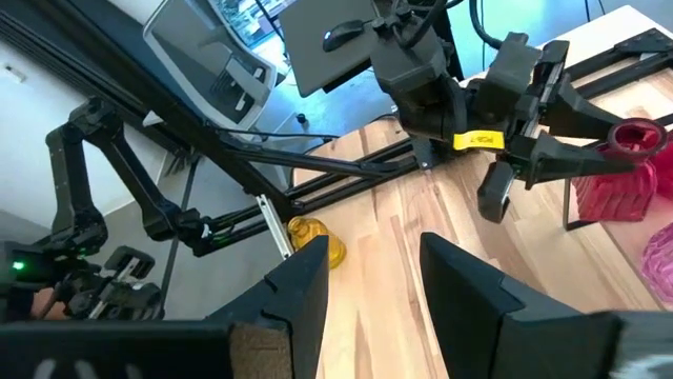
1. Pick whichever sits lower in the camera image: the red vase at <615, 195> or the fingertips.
the fingertips
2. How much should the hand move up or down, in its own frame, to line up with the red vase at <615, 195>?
down by 0.060 m
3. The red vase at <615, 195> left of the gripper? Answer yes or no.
no
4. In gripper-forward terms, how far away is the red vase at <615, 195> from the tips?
0.199 m
